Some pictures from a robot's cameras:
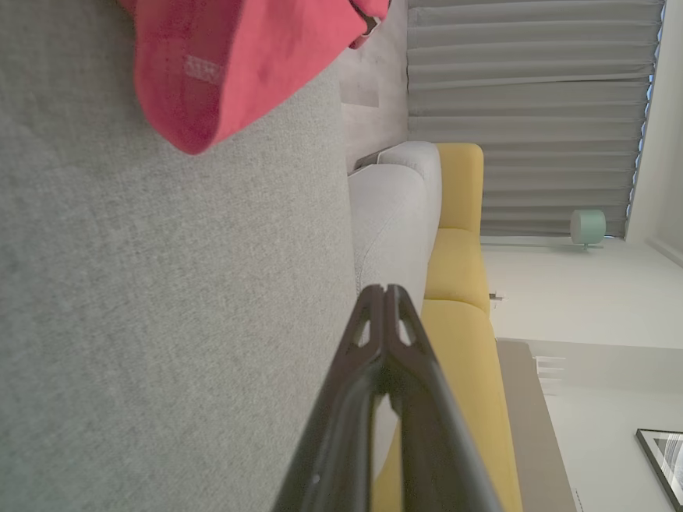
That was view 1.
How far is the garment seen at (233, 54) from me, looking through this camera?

Roughly 11 cm.

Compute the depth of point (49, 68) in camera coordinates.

10 cm or so.

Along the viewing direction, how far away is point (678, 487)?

Roughly 133 cm.

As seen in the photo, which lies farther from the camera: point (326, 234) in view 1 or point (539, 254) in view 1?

Point (539, 254) in view 1 lies farther out.

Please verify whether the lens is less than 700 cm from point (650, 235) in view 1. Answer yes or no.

yes

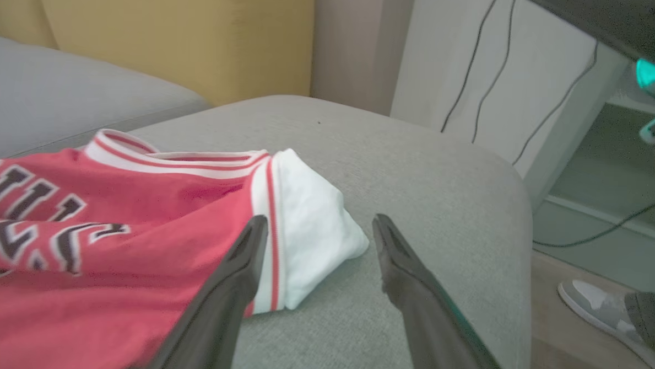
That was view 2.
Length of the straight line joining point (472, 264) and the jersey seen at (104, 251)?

The distance is about 25 cm.

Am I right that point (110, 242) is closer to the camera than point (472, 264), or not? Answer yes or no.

yes

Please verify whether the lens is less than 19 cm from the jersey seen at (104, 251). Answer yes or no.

yes

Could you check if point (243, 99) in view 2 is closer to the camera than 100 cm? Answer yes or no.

yes

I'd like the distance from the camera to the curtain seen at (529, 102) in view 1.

327 cm from the camera.

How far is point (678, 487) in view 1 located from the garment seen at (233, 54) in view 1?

About 211 cm apart.

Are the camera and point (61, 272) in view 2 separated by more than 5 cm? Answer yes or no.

yes

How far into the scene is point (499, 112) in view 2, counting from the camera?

It's about 93 cm away.

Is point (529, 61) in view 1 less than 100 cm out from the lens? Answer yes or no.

no

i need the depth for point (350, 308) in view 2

Point (350, 308) in view 2 sits about 16 cm away.

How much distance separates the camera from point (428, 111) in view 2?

It's 105 cm away.

